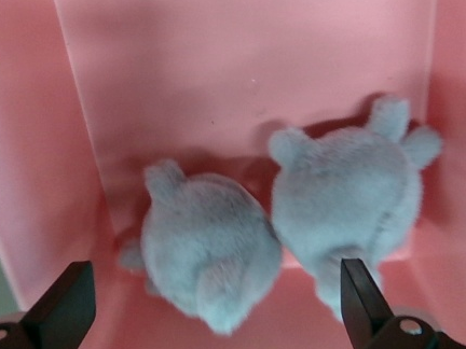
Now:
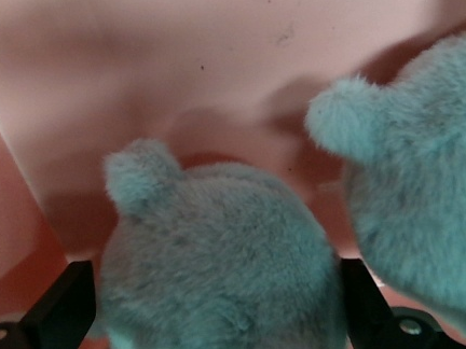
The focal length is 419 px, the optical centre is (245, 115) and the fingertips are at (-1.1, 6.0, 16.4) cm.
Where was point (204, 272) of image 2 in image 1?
[188, 228]
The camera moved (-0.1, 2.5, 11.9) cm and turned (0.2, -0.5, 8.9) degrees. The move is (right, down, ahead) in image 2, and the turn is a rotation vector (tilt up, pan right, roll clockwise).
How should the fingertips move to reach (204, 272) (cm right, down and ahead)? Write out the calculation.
Same point in image 1: (188, 228)
Lens distortion: small
With the camera's turn undone = (188, 228) rotated by (-0.2, 0.5, -8.9) degrees = (210, 237)
Disparity in y = 237 - 272 = -35 px
Pixels from centre = 237 - 115 = 122 px
Depth = (focal length × move down - pixels from centre × move ahead) / disparity = (419 × 2.5 - 122 × 11.9) / (-35) = (1047.5 - 1451.8) / (-35) = -404.3 / (-35) = 11.6 cm
Right of the camera = (x - centre x) × depth / focal length = (204 - 245) × 11.6 / 419 = -1.1 cm
Down from the camera = (y - centre y) × depth / focal length = (272 - 115) × 11.6 / 419 = 4.3 cm
From the fingertips = (right, down, depth) - fingertips = (-1.1, 4.3, 11.6) - (-1.1, 6.0, 16.4) = (0.0, -1.7, -4.8) cm
Is that point where the fingertips would close? no
